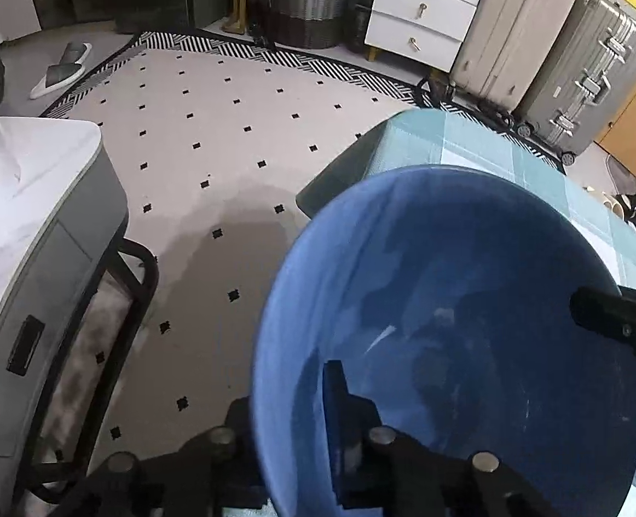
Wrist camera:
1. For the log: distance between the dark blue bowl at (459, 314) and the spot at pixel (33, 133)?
556 mm
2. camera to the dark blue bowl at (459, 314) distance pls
160 mm
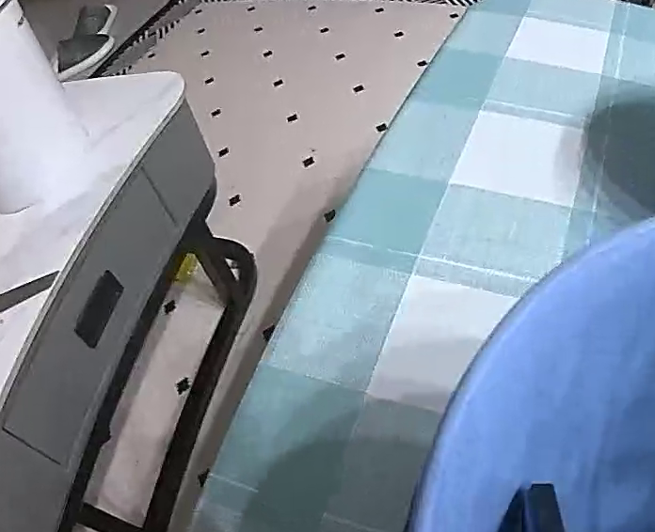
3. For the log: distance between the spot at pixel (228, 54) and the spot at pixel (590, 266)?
1386 mm
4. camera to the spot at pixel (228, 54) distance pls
1353 mm
